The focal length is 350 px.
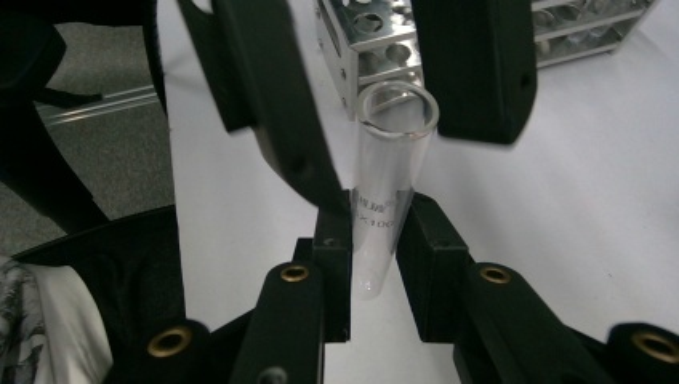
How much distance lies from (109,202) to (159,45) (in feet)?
2.823

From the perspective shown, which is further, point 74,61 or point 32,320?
point 74,61

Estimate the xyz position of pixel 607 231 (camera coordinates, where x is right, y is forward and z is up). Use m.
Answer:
(0.176, 0.227, -0.026)

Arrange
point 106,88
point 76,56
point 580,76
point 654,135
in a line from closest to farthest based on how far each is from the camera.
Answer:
point 654,135 < point 580,76 < point 106,88 < point 76,56

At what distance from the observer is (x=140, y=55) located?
1279mm

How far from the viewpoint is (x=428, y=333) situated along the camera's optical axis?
77 millimetres

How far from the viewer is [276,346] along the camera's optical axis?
5.1 centimetres

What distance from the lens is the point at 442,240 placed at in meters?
0.074

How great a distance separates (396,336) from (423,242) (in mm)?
146

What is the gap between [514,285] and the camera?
63mm

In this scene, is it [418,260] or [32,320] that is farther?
[32,320]

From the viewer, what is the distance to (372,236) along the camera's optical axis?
0.274 feet

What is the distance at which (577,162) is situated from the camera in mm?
252

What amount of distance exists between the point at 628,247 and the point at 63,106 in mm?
1455

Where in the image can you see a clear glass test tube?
[391, 144]

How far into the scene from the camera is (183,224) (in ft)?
0.788

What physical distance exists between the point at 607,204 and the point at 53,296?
0.443 meters

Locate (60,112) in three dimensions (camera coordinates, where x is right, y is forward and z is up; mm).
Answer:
(-936, 1158, 266)
